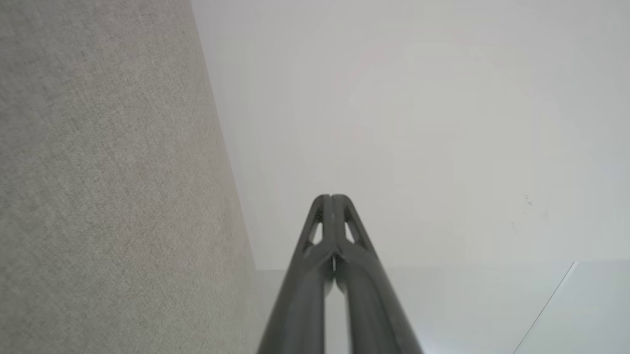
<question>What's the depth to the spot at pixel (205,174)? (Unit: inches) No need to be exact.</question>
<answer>14 inches</answer>
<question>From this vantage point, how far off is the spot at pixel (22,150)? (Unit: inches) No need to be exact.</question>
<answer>6 inches</answer>
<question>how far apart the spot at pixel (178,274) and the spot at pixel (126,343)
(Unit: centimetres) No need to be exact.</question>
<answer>7 centimetres</answer>
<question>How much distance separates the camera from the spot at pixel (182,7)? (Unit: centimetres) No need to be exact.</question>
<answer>31 centimetres</answer>
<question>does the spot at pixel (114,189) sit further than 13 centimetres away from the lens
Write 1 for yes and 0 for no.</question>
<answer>1</answer>
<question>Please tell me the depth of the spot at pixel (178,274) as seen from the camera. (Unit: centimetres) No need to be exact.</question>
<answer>29 centimetres</answer>
